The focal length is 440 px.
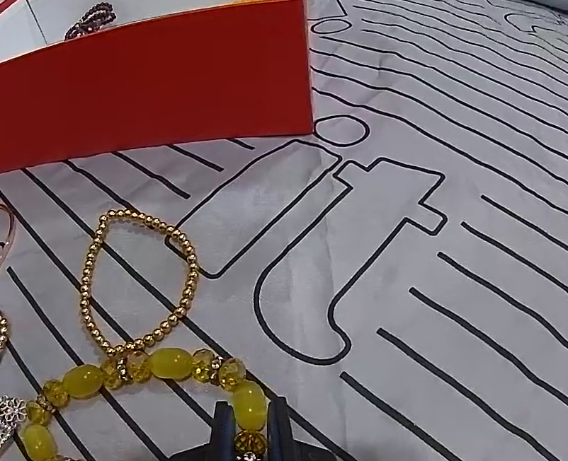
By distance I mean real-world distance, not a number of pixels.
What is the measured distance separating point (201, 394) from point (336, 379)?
0.137 feet

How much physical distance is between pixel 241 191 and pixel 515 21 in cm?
26.6

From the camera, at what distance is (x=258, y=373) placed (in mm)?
129

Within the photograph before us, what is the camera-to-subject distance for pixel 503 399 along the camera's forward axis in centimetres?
11.5

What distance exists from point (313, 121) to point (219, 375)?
0.123m

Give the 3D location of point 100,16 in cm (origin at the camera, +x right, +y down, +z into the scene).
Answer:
(-13.7, -17.4, 29.4)

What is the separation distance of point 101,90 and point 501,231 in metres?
0.171

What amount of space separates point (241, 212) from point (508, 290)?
0.336 ft

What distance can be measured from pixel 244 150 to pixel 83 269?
8.4cm

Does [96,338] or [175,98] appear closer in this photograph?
[96,338]

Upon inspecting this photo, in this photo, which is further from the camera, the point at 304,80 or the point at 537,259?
the point at 304,80

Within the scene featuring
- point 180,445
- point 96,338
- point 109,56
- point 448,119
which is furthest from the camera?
point 448,119

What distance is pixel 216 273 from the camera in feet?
0.498

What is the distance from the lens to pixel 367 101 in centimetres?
20.8

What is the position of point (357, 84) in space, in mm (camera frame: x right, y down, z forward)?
(38, -77, 219)

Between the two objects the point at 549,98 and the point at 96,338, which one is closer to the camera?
the point at 96,338

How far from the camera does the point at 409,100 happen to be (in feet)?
0.680

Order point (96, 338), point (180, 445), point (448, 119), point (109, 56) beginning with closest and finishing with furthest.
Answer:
point (180, 445) < point (96, 338) < point (109, 56) < point (448, 119)

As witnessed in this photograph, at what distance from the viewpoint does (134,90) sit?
0.572 ft

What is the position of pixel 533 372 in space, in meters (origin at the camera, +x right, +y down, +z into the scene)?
(0.081, 0.041, 0.118)

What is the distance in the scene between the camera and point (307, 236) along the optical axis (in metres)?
0.159

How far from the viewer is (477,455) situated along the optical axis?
105 millimetres

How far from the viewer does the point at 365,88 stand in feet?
0.709
